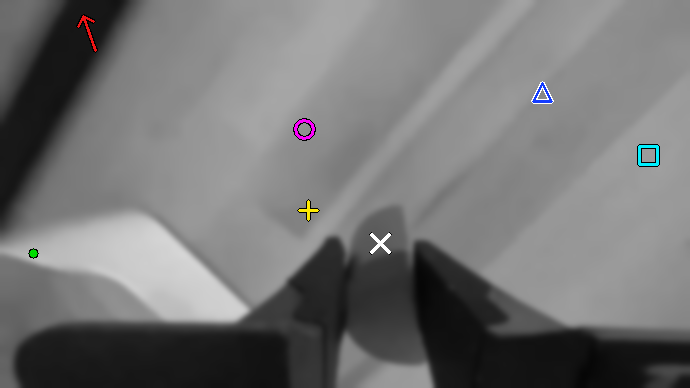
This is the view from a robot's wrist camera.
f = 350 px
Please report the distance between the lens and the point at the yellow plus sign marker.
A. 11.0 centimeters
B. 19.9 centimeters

B. 19.9 centimeters

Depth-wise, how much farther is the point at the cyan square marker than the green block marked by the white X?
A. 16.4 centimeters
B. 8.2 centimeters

B. 8.2 centimeters

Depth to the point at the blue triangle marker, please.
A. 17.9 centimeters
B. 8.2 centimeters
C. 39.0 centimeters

A. 17.9 centimeters

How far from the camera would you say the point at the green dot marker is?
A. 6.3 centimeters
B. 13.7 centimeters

B. 13.7 centimeters

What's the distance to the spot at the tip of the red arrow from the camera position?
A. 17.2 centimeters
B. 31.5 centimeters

A. 17.2 centimeters

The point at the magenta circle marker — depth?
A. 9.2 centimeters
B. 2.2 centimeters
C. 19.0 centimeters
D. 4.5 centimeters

C. 19.0 centimeters

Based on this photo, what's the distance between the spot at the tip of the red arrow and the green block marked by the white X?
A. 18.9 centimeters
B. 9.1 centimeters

A. 18.9 centimeters

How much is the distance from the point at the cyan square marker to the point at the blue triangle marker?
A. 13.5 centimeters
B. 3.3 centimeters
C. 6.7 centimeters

C. 6.7 centimeters

